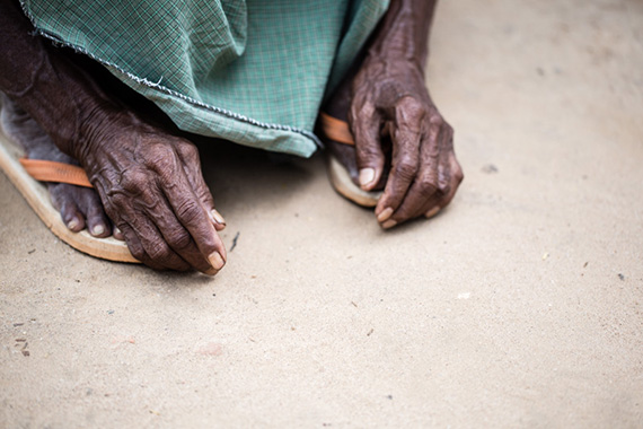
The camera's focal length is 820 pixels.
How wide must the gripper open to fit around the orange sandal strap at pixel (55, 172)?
Roughly 0.016 meters.
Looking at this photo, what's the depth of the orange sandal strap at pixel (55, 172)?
Roughly 0.699 meters.
